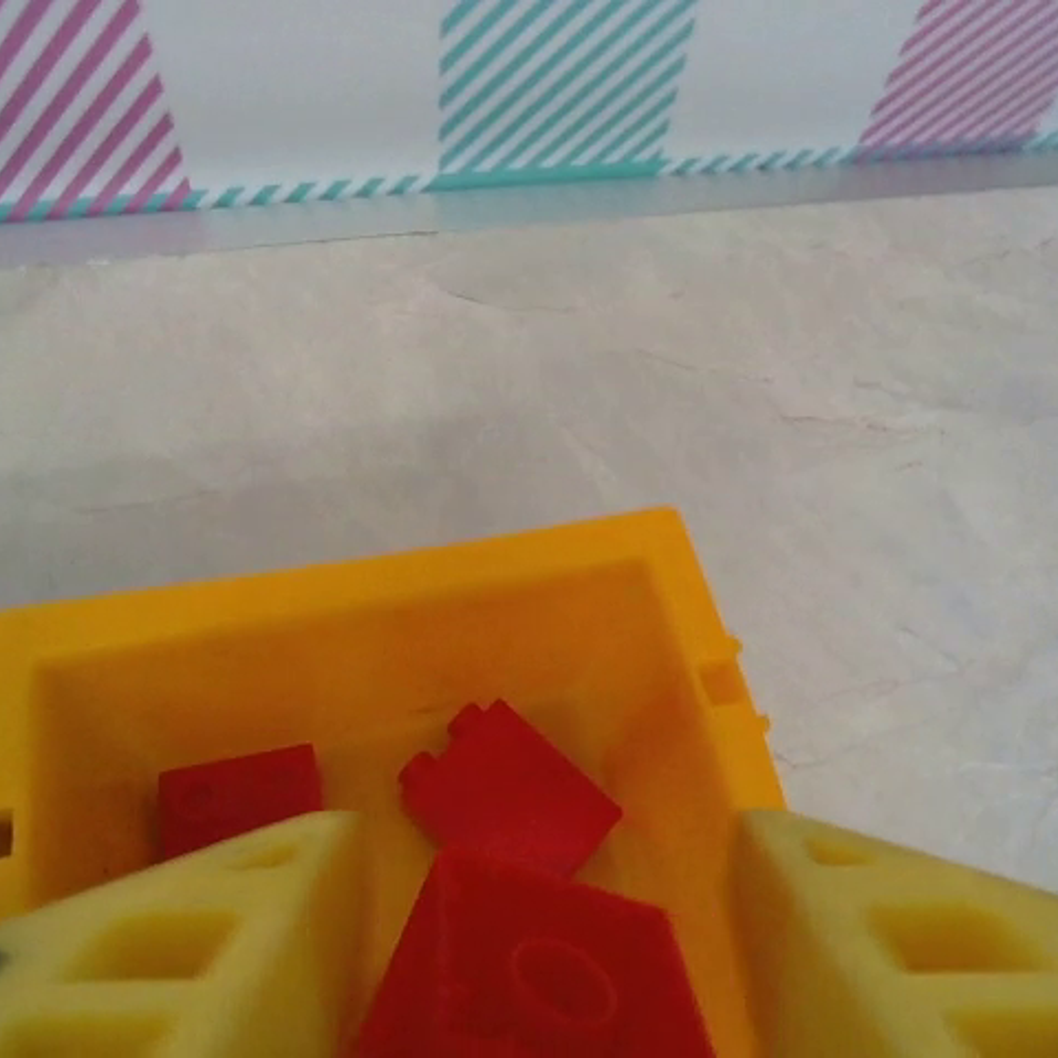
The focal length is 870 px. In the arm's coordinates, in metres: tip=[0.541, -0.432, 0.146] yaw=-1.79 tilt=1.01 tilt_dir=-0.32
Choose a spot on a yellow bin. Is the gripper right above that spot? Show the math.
Yellow bin: pixel (358, 578)
Spot straight below the gripper: (461, 958)
Gap right in the picture ≈ -0.026 m
Gap up in the picture ≈ 0.052 m
Picture right, in the arm's axes = (cos(yaw), sin(yaw)) = (cos(-1.79), sin(-1.79)) = (-0.217, -0.976)
Picture up, in the arm's axes = (-sin(yaw), cos(yaw)) = (0.976, -0.217)
Move = gap right · picture right + gap up · picture up = -0.026 · (-0.217, -0.976) + 0.052 · (0.976, -0.217) = (0.056, 0.014) m
Goal = tip + move = (0.541, -0.432) + (0.056, 0.014) = (0.597, -0.418) m
Distance to move = √(0.056² + 0.014²) = 0.058 m
Lined up (within 0.02 m)? 0.058 ≥ 0.02, so no
